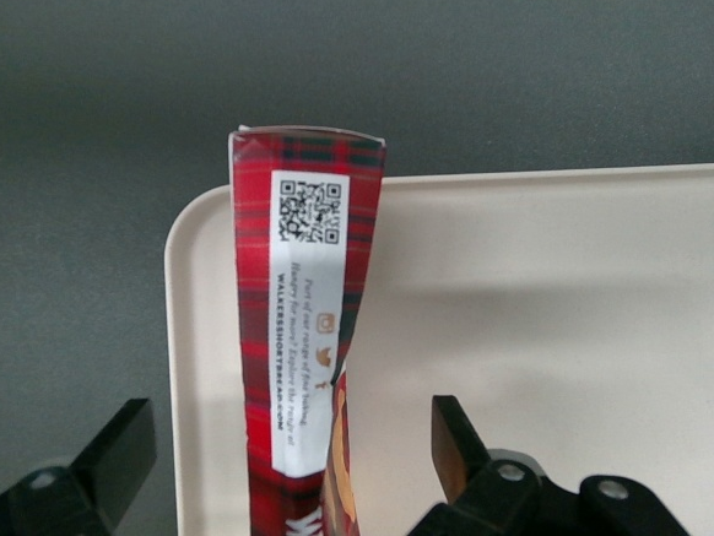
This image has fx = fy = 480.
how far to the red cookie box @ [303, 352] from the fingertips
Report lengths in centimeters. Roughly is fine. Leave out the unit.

6

